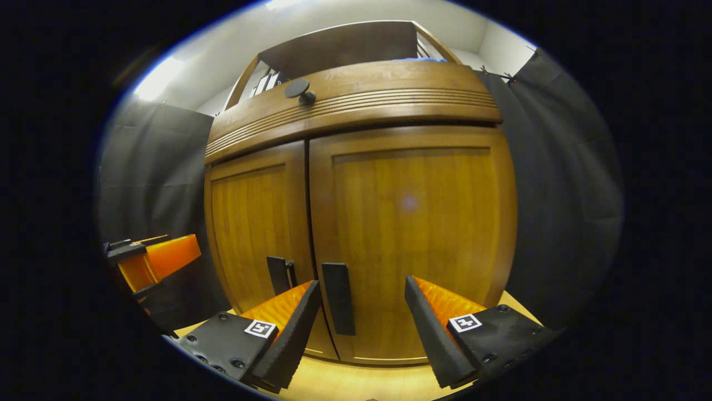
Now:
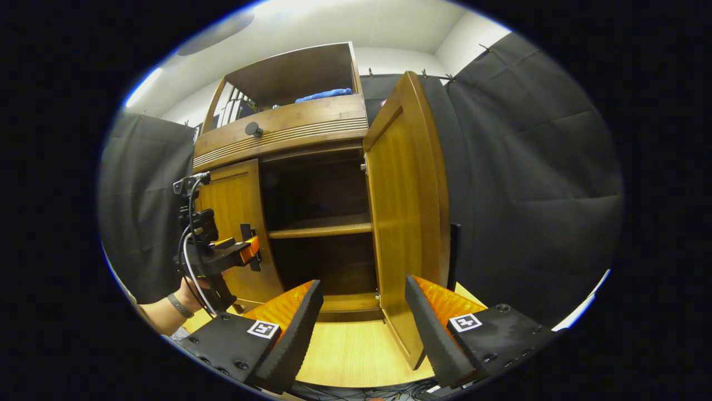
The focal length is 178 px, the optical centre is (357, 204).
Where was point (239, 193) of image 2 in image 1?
[269, 195]
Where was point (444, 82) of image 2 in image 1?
[505, 81]
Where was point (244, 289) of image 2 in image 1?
hidden
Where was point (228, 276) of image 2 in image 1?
[250, 311]
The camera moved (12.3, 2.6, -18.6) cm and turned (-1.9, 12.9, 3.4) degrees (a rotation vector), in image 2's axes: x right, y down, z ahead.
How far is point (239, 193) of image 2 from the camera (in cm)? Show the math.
In image 1: (269, 195)
Lens distortion: too large to triangulate
Depth by eye ≈ 40.0 cm
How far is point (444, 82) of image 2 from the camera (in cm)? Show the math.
In image 1: (505, 81)
Lens distortion: too large to triangulate
Depth by eye ≈ 83.6 cm
